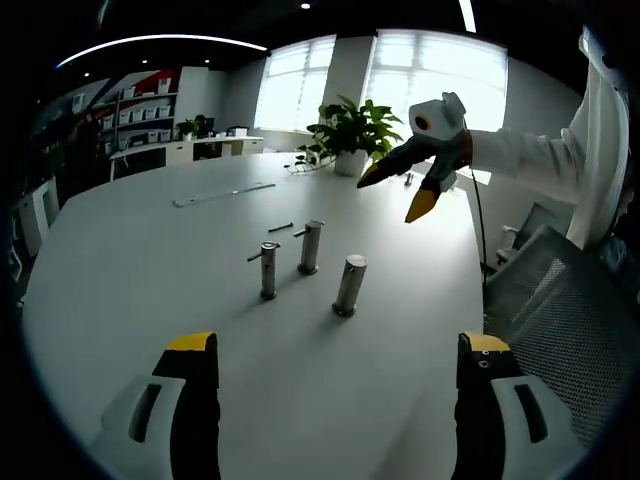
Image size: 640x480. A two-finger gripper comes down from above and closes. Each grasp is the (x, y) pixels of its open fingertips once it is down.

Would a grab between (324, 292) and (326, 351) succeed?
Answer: No

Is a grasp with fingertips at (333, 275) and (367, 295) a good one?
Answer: Yes

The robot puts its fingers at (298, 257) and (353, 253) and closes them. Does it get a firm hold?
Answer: No

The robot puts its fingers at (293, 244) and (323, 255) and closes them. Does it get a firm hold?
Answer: Yes

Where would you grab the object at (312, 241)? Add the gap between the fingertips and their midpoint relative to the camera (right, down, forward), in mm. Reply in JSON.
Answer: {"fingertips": [[276, 247], [336, 247]], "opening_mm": 74, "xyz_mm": [-31, 4, 255]}

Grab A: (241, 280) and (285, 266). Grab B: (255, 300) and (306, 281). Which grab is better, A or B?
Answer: A

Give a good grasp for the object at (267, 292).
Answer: [[237, 278], [288, 266]]

